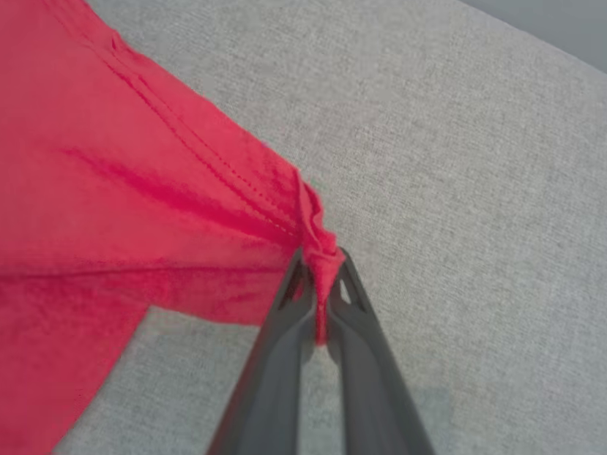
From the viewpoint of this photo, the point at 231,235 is 15.9 centimeters away.
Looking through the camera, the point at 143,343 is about 15.3 centimeters away.
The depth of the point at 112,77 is 16.4 centimeters.
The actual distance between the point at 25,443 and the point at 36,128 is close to 13.1 centimeters.
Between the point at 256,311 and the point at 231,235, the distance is 3.5 centimeters.
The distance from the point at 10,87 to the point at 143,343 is 12.9 centimeters.
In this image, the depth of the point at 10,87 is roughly 15.7 centimeters.
